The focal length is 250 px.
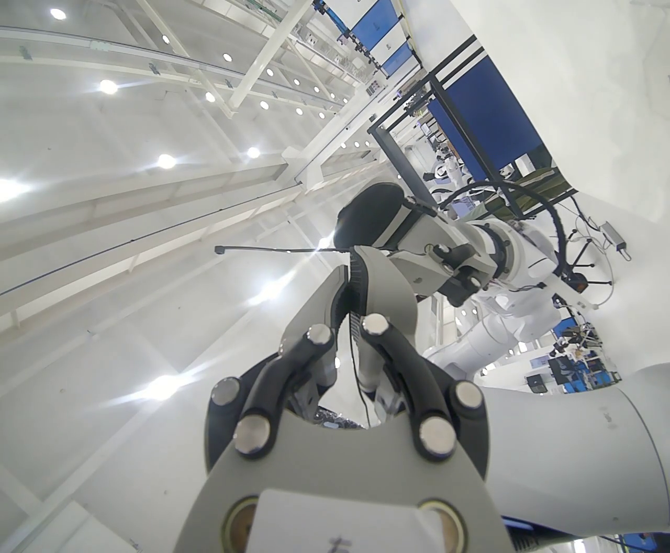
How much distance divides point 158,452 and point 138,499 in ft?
1.728

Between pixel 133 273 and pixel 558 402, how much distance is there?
4.117 meters

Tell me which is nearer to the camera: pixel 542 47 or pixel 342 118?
pixel 542 47

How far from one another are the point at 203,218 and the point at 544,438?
4.130 metres

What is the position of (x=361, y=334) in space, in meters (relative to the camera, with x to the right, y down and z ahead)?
(0.007, 0.025, 0.088)

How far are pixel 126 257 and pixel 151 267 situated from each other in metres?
0.451

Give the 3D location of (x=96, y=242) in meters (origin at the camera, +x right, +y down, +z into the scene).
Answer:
(-3.053, -0.251, 2.886)

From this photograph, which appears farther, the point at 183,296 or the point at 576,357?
the point at 576,357

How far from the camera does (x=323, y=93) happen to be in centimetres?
635.1

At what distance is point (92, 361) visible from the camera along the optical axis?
8.699ft

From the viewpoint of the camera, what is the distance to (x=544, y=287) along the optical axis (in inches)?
11.78

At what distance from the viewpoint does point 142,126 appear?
3.212 m

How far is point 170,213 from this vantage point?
3.606m

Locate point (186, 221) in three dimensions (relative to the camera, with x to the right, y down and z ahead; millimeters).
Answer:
(-2239, -598, 3521)

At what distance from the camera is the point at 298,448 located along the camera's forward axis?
5.7 cm

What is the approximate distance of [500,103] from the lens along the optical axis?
1343 mm

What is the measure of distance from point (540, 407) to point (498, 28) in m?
0.686

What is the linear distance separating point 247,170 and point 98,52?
240.7cm

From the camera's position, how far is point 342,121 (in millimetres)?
5171

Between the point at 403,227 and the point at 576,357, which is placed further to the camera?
the point at 576,357

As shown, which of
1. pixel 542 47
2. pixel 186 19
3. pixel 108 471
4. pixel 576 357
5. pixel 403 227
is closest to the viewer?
pixel 403 227

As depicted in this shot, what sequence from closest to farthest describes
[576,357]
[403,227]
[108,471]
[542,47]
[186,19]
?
1. [403,227]
2. [542,47]
3. [108,471]
4. [186,19]
5. [576,357]

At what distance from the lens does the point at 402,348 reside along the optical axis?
80mm
